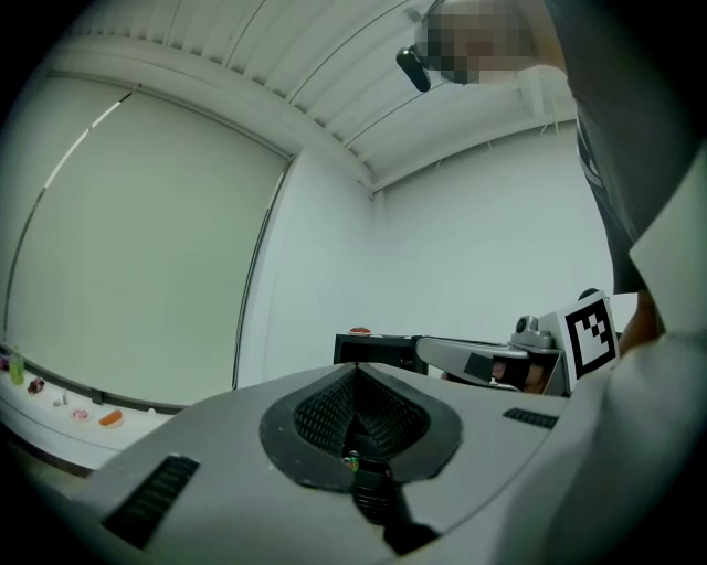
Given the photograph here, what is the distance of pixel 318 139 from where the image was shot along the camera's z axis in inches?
49.73

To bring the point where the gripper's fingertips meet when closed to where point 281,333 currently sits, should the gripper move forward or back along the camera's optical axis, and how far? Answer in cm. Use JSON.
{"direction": "forward", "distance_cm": 81.4}

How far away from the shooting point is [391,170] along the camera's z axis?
1631mm

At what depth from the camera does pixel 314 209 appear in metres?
1.246

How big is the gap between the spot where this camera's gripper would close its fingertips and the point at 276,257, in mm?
1004

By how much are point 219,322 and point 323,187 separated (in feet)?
4.322

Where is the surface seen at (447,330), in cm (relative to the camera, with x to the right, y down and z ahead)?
(69.3, 36.7, 112.1)

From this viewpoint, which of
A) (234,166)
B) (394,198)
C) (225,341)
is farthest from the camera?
(394,198)

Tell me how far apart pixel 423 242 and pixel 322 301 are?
1.013 metres

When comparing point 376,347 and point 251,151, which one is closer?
point 376,347

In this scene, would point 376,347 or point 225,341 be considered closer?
point 376,347

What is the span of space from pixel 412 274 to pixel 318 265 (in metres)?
0.805

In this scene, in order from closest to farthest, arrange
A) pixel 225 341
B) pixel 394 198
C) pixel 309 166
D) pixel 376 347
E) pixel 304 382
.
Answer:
pixel 304 382, pixel 376 347, pixel 225 341, pixel 309 166, pixel 394 198

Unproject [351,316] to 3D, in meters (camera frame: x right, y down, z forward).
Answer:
(-0.026, 0.290, 1.367)

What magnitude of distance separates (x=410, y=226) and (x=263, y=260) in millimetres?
1313

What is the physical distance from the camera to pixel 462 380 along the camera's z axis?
0.124 m

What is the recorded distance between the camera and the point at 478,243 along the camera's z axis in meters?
1.083

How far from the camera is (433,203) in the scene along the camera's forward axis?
1399 millimetres

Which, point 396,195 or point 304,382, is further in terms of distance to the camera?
point 396,195

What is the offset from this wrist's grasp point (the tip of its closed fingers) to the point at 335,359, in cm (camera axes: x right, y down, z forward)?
(-9.7, 29.9, 59.8)

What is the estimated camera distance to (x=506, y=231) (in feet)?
3.106

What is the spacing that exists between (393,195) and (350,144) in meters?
0.739

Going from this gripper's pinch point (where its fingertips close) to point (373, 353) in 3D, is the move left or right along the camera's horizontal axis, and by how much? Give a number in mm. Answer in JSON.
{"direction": "right", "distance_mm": 77}

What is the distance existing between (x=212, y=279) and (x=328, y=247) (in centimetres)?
84.3

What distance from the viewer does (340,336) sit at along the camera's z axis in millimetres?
737

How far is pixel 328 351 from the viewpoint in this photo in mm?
1142

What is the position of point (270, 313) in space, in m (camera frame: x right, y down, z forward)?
(-0.492, 0.189, 0.896)
